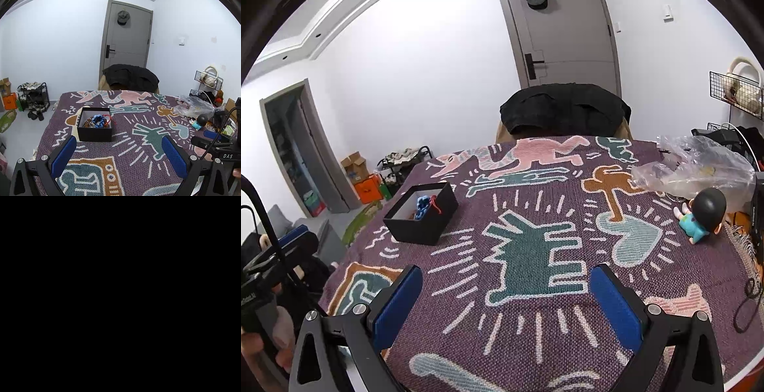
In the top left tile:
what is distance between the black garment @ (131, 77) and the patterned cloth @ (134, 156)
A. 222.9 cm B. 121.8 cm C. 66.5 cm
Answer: C.
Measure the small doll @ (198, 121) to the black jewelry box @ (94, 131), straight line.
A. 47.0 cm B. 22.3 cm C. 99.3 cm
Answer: A.
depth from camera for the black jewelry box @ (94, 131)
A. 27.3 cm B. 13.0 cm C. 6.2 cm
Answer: A.
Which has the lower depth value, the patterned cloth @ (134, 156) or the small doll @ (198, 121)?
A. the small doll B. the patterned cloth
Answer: B.
